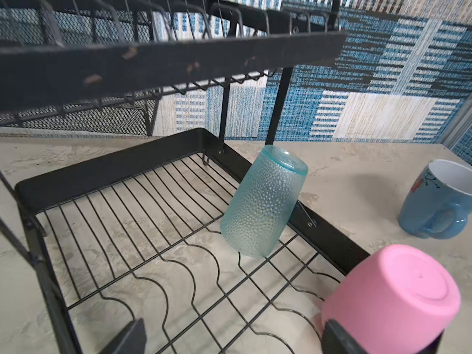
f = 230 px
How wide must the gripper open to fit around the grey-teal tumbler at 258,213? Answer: 7.2 centimetres.
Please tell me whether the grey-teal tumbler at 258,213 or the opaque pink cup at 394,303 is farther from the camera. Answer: The grey-teal tumbler.
